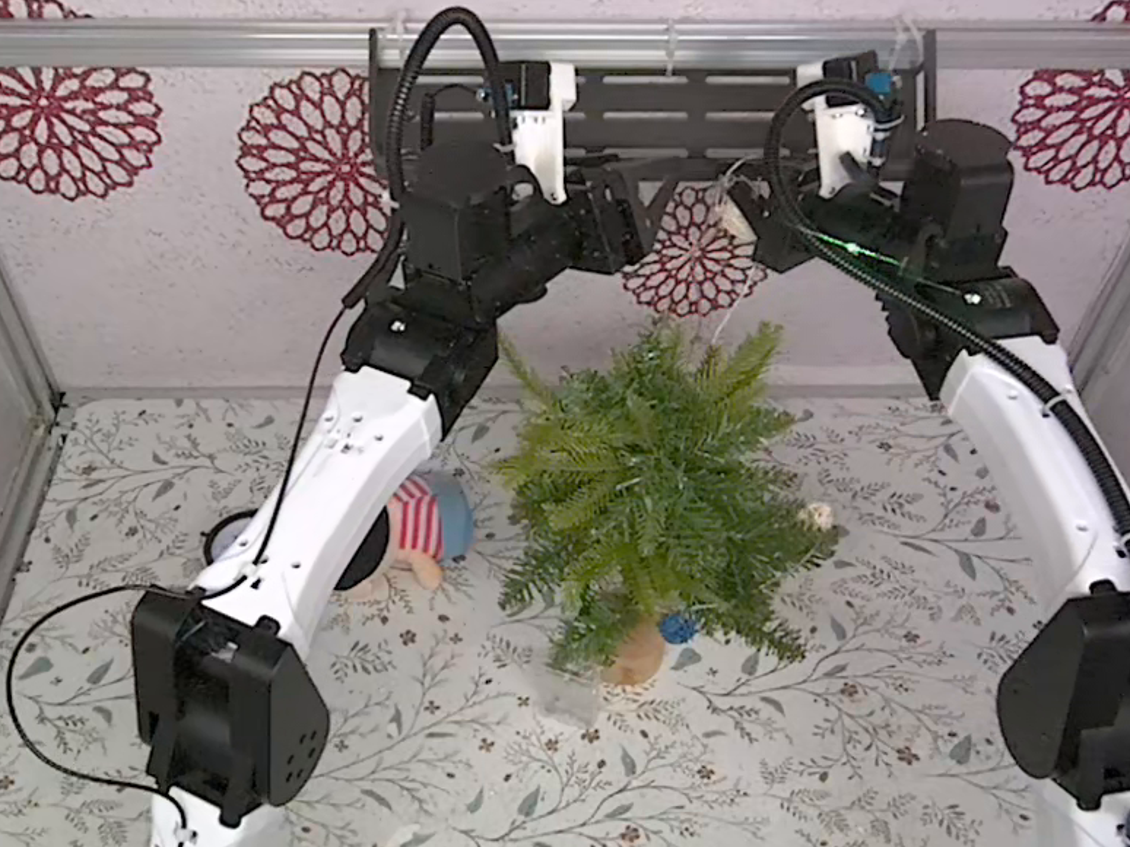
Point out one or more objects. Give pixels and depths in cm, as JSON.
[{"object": "plush doll striped shirt", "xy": [431, 516], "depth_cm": 104.7}, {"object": "small green christmas tree", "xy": [651, 489], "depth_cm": 76.4}, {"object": "clear battery box", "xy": [554, 694], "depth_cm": 96.2}]
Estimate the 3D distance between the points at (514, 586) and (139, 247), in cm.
58.6
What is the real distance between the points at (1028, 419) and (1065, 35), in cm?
52.2
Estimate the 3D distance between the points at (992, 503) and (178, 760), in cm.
88.0
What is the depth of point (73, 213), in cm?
109.4
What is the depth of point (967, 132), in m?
0.69
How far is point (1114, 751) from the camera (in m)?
0.59
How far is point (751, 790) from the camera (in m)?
0.94
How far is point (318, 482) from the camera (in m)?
0.62
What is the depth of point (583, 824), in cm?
92.0
